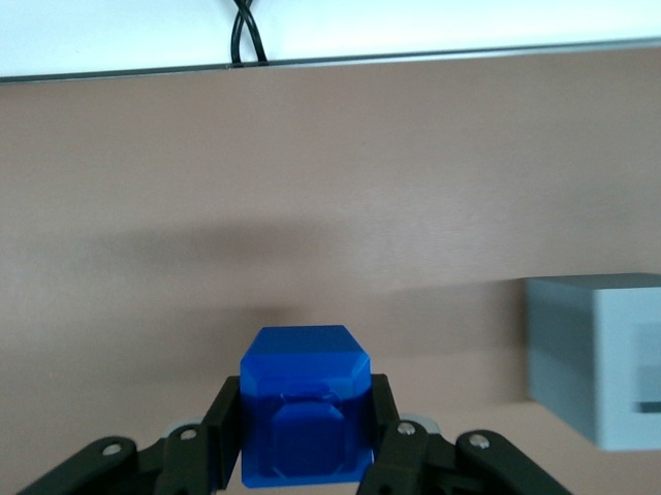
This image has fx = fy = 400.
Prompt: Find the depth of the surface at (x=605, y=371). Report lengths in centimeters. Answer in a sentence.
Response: The distance between the lens and the surface at (x=605, y=371) is 21.7 cm.

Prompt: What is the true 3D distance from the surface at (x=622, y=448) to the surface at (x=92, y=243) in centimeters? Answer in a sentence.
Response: distance from the surface at (x=622, y=448) to the surface at (x=92, y=243) is roughly 35.9 cm

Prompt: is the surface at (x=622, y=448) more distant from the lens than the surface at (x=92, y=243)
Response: No.

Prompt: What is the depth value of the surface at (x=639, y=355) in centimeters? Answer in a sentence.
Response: The surface at (x=639, y=355) is at a depth of 21.9 cm.

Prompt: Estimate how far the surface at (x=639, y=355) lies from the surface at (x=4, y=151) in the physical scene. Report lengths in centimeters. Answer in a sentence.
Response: The 3D distance between the surface at (x=4, y=151) and the surface at (x=639, y=355) comes to 43.7 cm.

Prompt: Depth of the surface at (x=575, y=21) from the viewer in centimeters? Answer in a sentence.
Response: The surface at (x=575, y=21) is at a depth of 29.9 cm.

